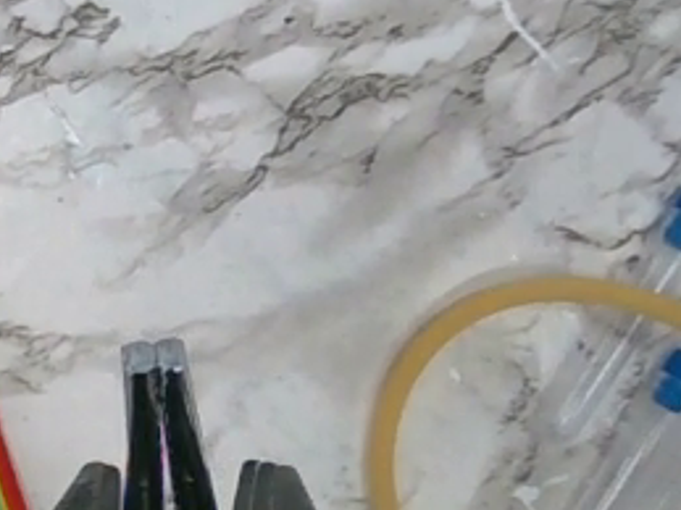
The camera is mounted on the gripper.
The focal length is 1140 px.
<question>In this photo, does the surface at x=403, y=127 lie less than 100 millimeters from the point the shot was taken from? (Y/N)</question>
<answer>N.</answer>
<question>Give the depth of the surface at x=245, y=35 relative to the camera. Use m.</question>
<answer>0.319 meters.</answer>
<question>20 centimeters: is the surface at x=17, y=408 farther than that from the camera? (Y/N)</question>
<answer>Y.</answer>
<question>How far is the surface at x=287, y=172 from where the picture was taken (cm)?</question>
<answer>32.3 centimeters.</answer>
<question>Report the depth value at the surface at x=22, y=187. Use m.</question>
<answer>0.311 meters.</answer>
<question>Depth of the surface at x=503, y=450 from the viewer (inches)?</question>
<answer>13.4 inches.</answer>
